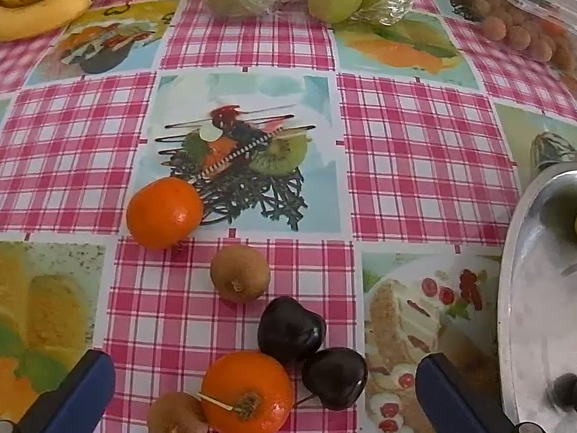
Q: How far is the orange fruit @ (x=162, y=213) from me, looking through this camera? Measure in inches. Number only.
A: 6.1
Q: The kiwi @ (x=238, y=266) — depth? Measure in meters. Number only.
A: 0.153
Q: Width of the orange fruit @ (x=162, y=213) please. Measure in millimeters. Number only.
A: 36
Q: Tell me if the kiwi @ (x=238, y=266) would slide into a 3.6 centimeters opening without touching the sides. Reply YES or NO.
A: YES.
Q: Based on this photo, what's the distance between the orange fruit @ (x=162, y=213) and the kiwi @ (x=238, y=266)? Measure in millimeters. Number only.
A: 41
